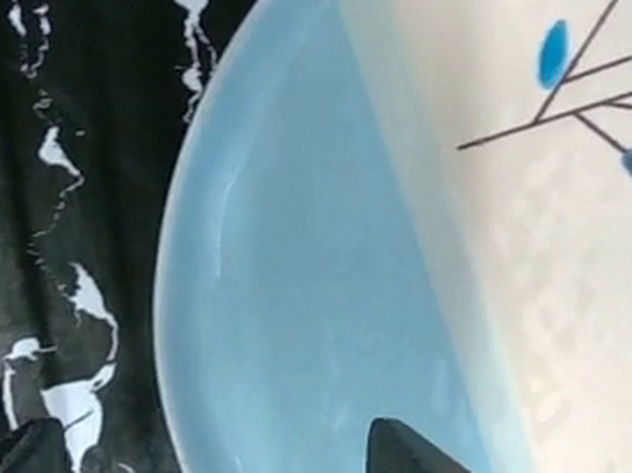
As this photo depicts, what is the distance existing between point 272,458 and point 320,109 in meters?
0.077

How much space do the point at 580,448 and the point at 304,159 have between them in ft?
0.294

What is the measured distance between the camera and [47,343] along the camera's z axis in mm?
207

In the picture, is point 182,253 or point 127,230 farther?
point 127,230

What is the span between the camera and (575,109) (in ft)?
0.631

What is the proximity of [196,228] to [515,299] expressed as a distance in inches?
2.77

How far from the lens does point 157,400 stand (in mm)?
212

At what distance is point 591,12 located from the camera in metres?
0.190

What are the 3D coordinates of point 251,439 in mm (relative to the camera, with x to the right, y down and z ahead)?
(-14, 45, 196)

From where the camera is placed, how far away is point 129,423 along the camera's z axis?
0.212m

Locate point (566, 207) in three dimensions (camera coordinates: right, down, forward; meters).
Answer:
(0.052, -0.006, 0.196)

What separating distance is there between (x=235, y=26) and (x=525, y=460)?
11.6 centimetres

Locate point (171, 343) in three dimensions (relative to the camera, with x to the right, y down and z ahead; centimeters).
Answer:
(-3.0, 2.2, 18.4)

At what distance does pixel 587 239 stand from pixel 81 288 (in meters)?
0.112

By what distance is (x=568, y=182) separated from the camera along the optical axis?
195 millimetres

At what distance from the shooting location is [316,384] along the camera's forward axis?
7.76 inches

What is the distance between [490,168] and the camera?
193 millimetres

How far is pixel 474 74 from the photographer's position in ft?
0.621
